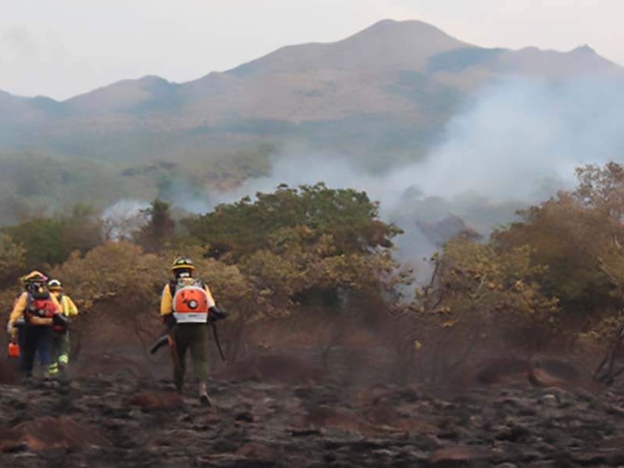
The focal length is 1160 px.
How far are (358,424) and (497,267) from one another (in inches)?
850

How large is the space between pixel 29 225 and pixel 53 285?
124 ft

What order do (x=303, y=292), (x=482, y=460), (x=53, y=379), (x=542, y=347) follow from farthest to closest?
(x=303, y=292) → (x=542, y=347) → (x=53, y=379) → (x=482, y=460)

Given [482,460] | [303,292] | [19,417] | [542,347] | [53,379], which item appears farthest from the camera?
[303,292]

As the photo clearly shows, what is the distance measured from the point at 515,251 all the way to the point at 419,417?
21898 millimetres

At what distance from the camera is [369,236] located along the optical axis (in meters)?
58.4

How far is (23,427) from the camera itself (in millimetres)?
12877

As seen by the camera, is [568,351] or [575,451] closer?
[575,451]

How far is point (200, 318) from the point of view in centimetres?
1794

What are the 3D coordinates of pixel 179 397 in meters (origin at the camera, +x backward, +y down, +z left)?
(-18.39, 2.60, 2.10)

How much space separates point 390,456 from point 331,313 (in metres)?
38.2

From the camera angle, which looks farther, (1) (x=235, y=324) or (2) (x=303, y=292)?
(2) (x=303, y=292)

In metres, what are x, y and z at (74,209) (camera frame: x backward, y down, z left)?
(-70.50, -1.46, 14.48)

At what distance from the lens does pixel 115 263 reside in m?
40.6

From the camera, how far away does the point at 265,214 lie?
198ft

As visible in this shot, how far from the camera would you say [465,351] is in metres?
40.0

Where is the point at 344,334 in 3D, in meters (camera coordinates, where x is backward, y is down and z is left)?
(-47.73, 4.13, -1.33)

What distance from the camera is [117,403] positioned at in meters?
18.6

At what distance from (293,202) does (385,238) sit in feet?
18.7

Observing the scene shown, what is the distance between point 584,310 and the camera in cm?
4566

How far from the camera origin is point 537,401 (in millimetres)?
22150

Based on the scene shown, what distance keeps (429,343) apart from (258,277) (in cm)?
639

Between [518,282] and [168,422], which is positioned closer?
[168,422]
